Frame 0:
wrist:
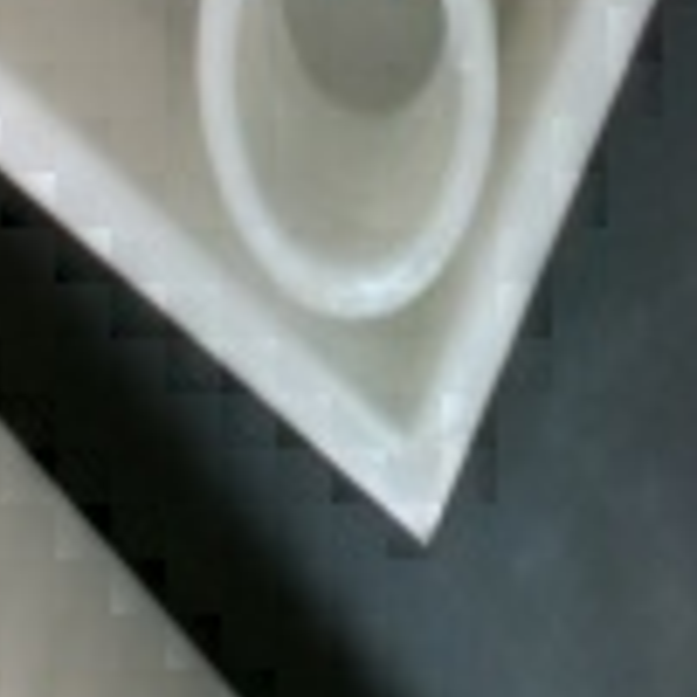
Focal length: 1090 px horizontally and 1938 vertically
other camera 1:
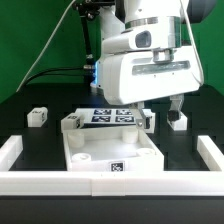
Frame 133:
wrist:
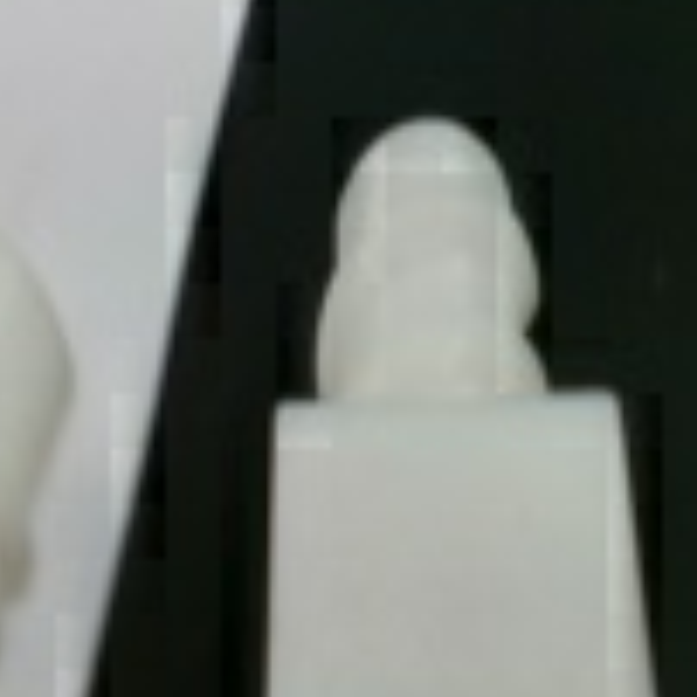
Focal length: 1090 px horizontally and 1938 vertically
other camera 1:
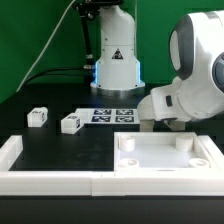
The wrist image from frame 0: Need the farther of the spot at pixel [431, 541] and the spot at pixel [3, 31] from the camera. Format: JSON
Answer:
{"result": "spot at pixel [431, 541]"}
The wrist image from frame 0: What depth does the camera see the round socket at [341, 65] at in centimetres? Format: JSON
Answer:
{"result_cm": 14.7}
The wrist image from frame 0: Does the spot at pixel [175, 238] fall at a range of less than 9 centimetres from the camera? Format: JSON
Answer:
{"result": false}
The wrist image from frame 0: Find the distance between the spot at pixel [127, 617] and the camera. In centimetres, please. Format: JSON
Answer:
{"result_cm": 16.0}
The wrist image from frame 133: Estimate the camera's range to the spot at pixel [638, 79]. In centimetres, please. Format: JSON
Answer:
{"result_cm": 15.3}
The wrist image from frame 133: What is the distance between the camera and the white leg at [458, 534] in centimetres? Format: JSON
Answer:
{"result_cm": 8.4}
